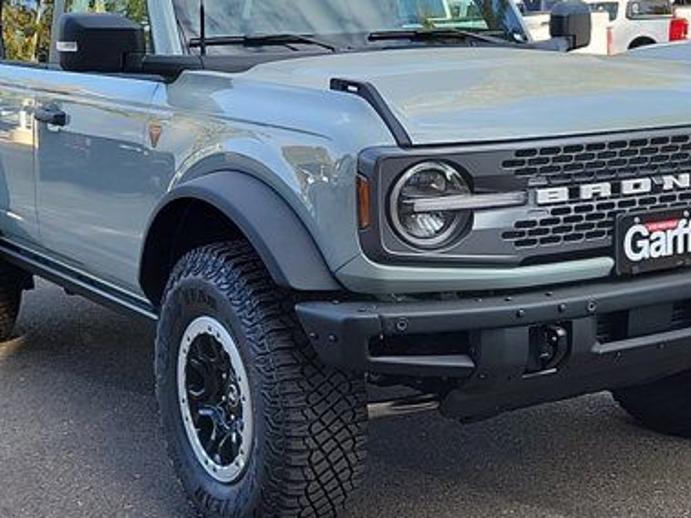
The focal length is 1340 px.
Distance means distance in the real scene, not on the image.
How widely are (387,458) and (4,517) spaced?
1.30 m

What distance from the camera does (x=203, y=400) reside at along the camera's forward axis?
4.12 meters

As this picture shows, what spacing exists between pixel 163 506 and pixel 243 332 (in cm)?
91

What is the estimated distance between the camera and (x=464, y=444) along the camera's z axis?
15.9 feet

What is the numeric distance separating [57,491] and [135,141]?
1.20 m

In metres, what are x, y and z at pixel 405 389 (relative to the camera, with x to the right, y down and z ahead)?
(0.17, 0.37, 3.83)

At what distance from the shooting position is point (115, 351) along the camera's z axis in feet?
20.7

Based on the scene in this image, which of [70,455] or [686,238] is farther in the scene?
[70,455]

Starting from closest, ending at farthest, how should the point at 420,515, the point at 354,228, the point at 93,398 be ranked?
the point at 354,228
the point at 420,515
the point at 93,398

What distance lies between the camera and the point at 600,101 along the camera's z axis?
3.69 meters

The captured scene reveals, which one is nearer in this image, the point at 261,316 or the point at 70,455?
the point at 261,316

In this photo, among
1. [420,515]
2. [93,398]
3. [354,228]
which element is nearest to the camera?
[354,228]

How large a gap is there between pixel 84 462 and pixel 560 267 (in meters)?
2.07

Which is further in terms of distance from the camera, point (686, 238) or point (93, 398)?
point (93, 398)

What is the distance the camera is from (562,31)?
5488 mm

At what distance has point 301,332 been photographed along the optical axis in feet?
12.2

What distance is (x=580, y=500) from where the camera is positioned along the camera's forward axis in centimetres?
429

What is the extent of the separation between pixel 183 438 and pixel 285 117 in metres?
1.08

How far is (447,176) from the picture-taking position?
11.3ft

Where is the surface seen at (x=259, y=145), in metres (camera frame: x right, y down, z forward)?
(-0.25, -0.33, 3.84)

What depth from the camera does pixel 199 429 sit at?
4143 mm

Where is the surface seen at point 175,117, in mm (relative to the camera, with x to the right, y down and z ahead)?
(-549, -458, 4325)

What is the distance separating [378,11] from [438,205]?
1729 mm
